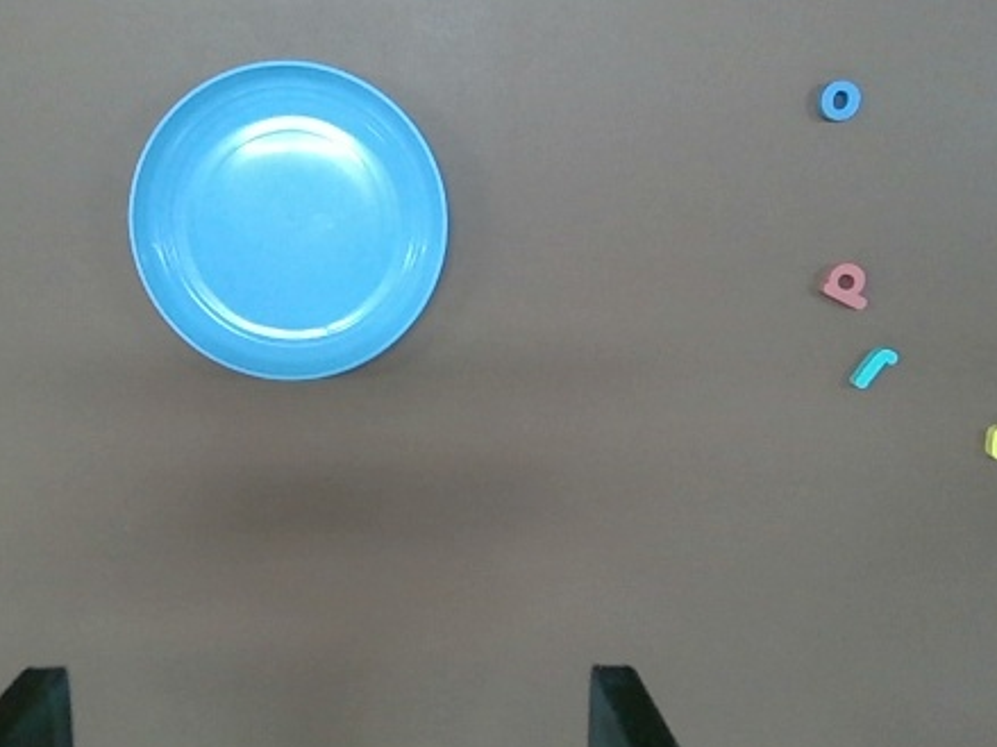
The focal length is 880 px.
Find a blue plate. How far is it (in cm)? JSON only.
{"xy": [287, 200], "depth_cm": 56.0}
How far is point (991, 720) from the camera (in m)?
0.656
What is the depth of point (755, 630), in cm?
63.6
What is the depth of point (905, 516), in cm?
62.1
